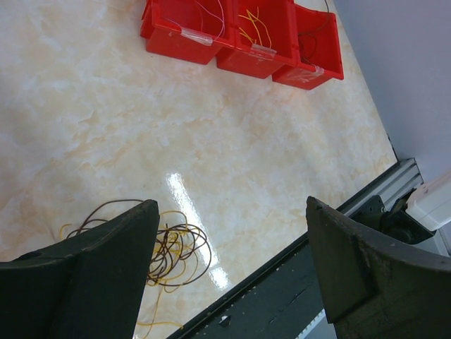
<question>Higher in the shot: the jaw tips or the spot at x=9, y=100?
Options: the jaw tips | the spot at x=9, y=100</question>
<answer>the spot at x=9, y=100</answer>
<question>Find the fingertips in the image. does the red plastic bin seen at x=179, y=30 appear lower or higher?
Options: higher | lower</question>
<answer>higher</answer>
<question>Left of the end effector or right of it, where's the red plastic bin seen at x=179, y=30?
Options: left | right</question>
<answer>left</answer>
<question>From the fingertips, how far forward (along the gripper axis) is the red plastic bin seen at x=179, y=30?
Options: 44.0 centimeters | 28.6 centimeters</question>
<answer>28.6 centimeters</answer>
